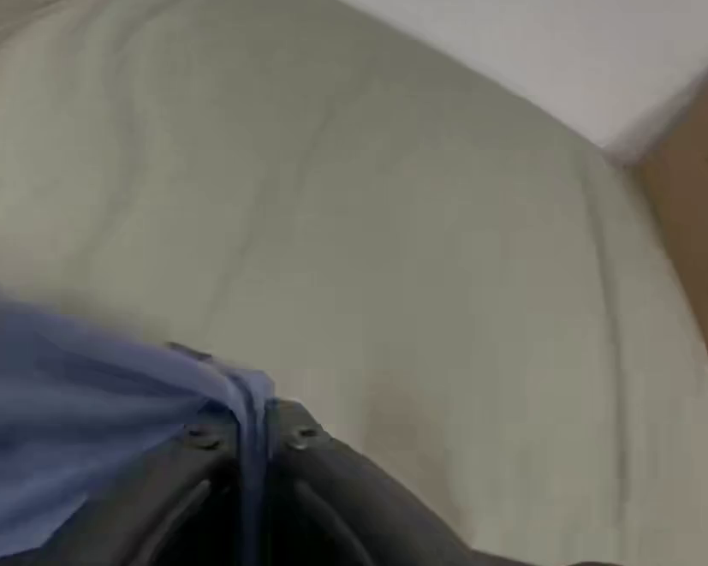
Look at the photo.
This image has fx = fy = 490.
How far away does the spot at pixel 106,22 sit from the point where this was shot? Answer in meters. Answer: I'd say 0.52 m.
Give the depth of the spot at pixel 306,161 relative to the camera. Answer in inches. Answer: It's roughly 22 in from the lens.
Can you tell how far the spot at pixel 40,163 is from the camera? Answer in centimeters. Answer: Close to 36 cm.
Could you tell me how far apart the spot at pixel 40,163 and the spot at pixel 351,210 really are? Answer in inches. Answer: Approximately 13 in.
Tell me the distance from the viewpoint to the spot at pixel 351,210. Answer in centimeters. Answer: Estimated at 54 cm.
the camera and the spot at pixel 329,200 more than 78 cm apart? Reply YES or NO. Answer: NO
